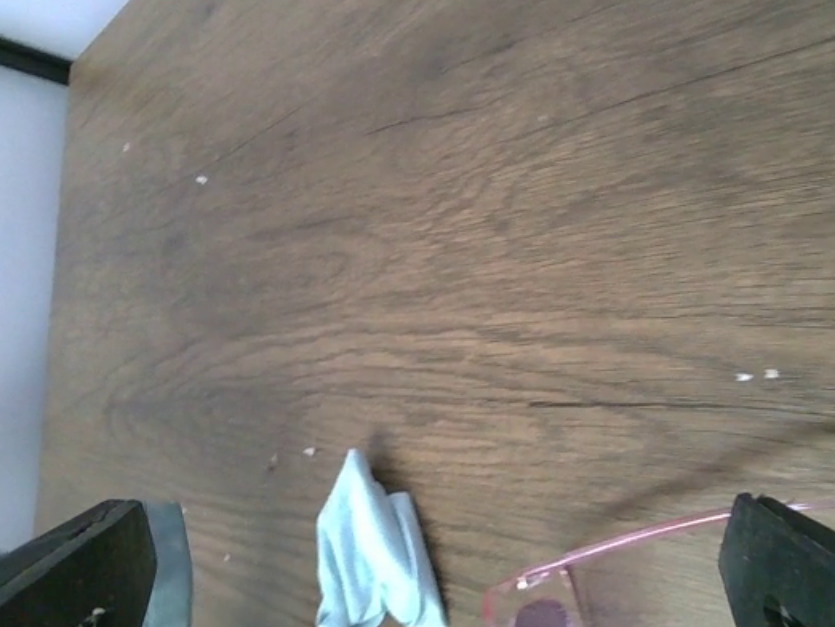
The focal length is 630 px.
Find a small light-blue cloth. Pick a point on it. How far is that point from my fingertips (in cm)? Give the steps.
Where the fingertips would meet: pixel (437, 533), depth ≈ 9.5 cm
Small light-blue cloth: pixel (375, 571), depth ≈ 28.8 cm
Forward = object depth - fingertip depth = 28.8 - 9.5 = 19.3 cm
Right of the fingertips ≈ -2.6 cm
Down from the fingertips ≈ 8.7 cm
Straight-line distance = √(forward² + right² + down²) = √(19.3² + (-2.6)² + 8.7²) = 21.3 cm
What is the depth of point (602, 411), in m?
0.227
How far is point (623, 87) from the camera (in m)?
0.233
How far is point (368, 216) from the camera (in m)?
0.332
